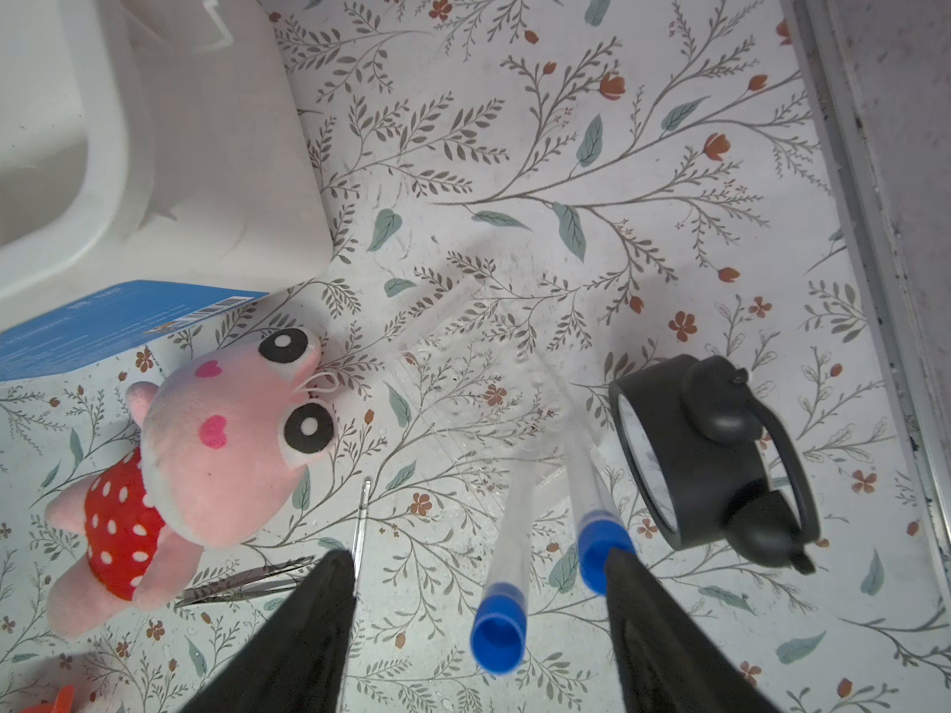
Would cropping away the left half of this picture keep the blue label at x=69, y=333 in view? no
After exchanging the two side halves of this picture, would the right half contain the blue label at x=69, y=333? yes
